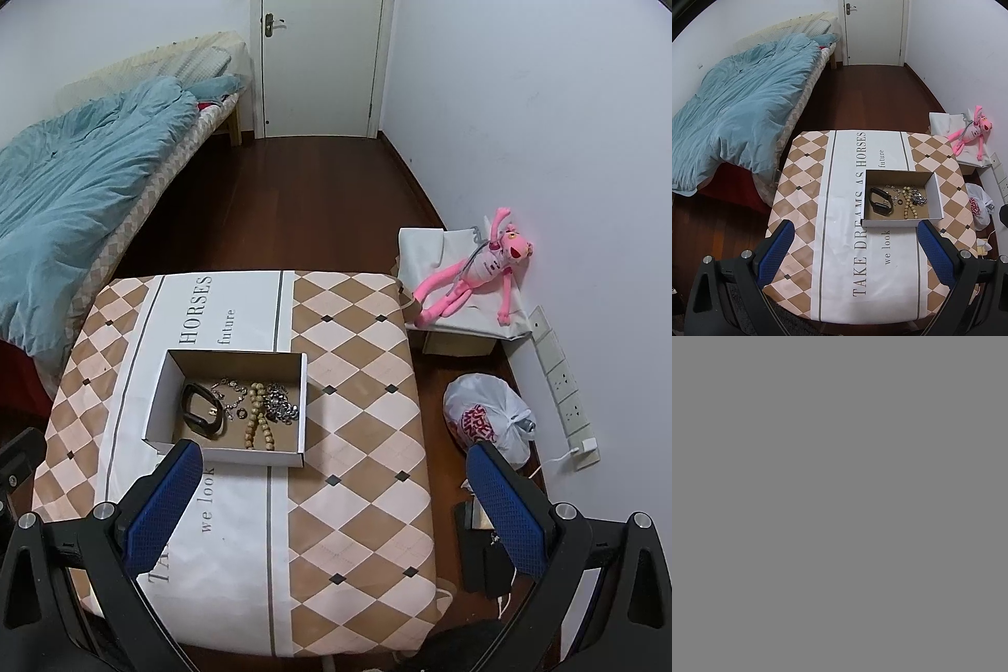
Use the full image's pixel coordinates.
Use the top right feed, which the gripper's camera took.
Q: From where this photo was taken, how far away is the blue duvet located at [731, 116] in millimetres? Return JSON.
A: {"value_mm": 424}
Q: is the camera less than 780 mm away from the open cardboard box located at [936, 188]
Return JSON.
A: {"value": true}
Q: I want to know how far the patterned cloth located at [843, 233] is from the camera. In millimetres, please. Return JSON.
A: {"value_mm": 352}
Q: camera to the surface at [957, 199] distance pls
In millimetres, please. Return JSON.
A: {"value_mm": 353}
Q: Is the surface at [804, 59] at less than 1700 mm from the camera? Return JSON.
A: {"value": true}
